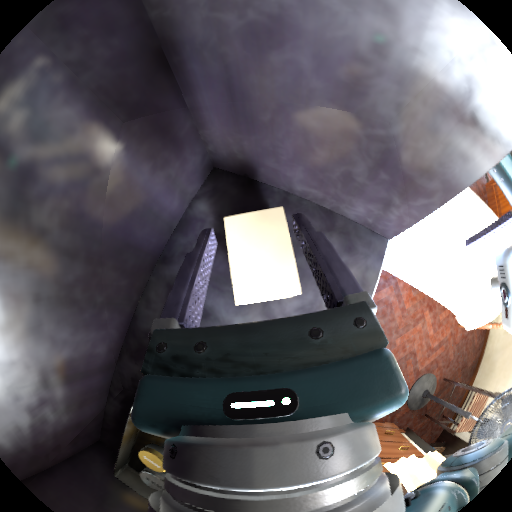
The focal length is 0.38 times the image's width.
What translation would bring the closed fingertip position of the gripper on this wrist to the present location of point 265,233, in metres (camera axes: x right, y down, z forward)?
(0.012, -0.002, 0.046)

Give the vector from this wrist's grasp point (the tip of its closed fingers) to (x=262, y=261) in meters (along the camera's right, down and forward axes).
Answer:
(0.009, 0.029, 0.039)

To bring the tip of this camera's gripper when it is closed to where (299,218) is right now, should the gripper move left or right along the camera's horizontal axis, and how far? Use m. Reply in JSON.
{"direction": "right", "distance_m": 0.036}

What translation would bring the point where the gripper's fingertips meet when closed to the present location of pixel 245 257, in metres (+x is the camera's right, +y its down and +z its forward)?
(-0.009, 0.024, 0.042)

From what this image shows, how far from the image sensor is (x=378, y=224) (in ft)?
0.839

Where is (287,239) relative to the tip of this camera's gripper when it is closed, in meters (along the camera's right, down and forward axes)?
(0.036, 0.005, 0.042)

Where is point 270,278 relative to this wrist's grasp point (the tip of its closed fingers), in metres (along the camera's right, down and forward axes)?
(0.017, 0.046, 0.034)

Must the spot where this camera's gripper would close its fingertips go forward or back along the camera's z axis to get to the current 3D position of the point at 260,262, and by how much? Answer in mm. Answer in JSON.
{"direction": "forward", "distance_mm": 39}

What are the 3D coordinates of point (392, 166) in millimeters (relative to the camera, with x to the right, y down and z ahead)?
(139, -91, 152)

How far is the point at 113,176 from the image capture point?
157 mm

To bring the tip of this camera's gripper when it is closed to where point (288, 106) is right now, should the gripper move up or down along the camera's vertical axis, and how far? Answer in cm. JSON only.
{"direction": "up", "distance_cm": 12.2}

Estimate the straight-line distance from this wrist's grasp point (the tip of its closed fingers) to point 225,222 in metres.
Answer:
0.065

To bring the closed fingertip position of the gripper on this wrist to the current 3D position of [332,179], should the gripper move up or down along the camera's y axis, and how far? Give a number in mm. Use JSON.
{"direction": "up", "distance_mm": 75}

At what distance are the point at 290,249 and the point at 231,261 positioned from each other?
0.064 meters

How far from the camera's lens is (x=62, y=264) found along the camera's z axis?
0.432 feet

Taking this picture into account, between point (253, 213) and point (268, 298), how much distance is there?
0.314ft

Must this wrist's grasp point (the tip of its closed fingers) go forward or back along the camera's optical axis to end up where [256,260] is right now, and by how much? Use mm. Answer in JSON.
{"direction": "forward", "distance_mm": 40}

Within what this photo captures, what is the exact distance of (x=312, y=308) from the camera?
0.261m

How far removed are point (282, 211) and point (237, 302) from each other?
11.1 cm

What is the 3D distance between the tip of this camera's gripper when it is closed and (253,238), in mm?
46
